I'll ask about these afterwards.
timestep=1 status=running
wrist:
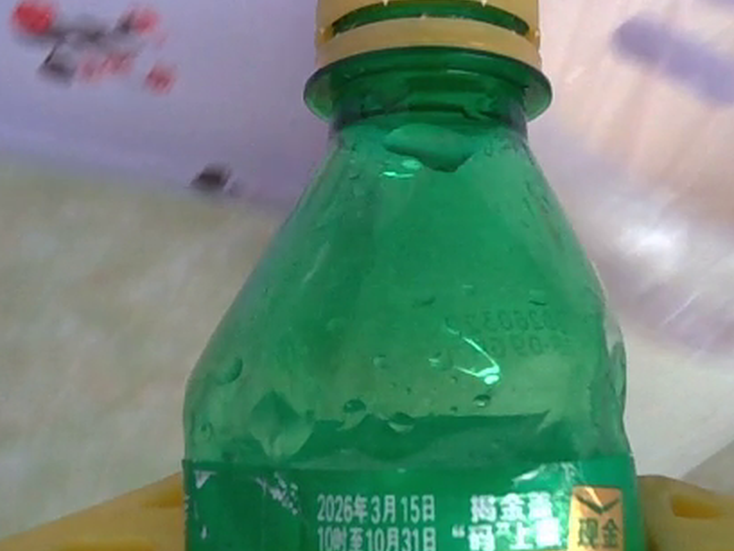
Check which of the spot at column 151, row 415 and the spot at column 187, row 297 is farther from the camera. The spot at column 187, row 297
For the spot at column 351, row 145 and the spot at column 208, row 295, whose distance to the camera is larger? The spot at column 208, row 295
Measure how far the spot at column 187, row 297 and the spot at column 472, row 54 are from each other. 46.5 cm
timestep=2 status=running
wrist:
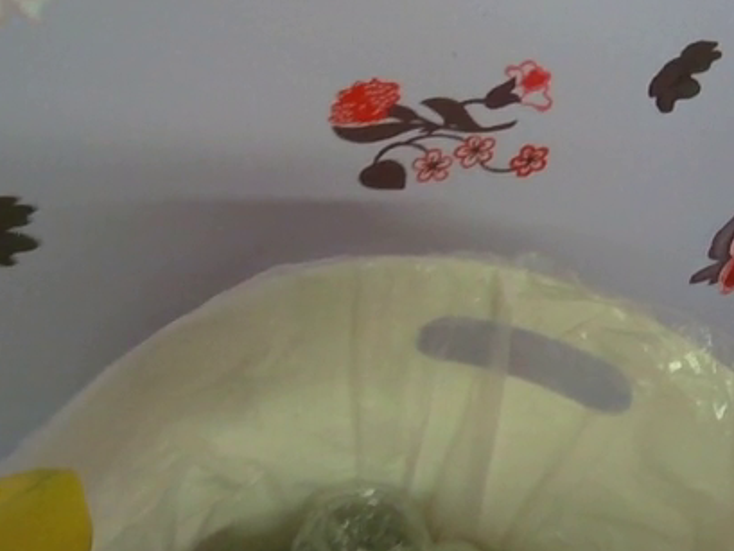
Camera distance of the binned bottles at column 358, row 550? 32.3 cm
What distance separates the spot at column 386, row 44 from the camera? 29.5 cm
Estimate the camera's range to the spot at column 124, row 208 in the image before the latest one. 56.0 cm
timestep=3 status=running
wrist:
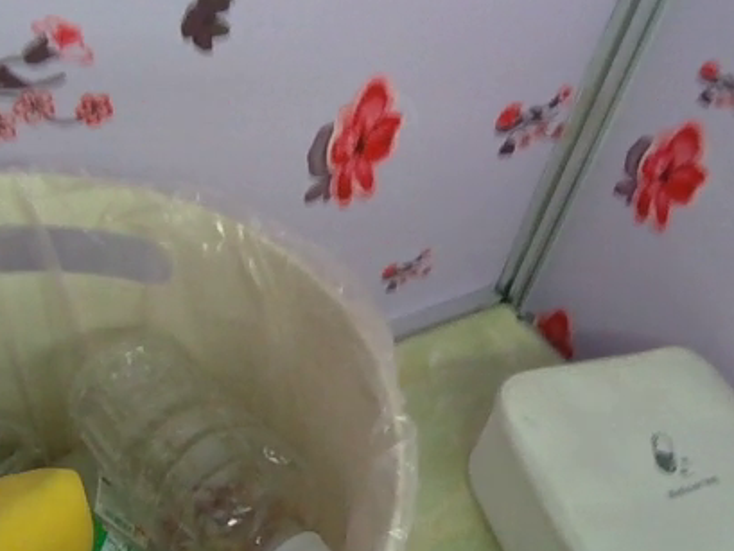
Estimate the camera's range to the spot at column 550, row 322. 84.6 cm
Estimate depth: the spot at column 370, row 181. 61.4 cm
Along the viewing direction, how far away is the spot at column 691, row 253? 67.6 cm
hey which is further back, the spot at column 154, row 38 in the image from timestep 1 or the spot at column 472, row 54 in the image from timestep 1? The spot at column 154, row 38 in the image from timestep 1
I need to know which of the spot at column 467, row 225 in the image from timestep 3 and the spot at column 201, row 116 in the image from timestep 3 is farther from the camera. The spot at column 467, row 225 in the image from timestep 3
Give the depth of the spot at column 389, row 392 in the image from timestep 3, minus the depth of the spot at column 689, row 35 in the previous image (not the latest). -5.5 cm
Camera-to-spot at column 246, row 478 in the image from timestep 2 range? 29.1 cm
